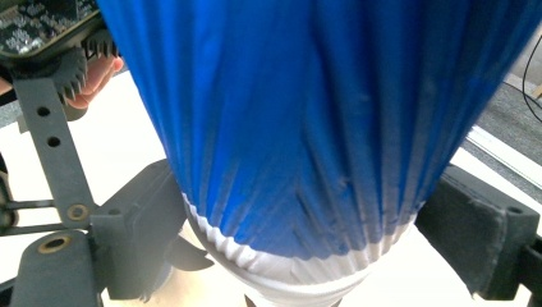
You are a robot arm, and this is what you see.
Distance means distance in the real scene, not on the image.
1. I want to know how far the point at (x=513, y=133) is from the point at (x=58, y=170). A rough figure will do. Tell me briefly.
Straight line: 1572mm.
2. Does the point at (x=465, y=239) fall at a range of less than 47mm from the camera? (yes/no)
no
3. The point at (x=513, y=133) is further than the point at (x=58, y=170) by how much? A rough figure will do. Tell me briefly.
That's about 1104mm.
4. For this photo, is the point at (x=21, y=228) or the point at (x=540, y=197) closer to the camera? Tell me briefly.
It looks like the point at (x=21, y=228) is nearer.
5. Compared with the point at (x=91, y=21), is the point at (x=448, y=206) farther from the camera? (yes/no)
no
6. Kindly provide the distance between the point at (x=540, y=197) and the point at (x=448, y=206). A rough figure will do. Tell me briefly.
That's roughly 1374mm.
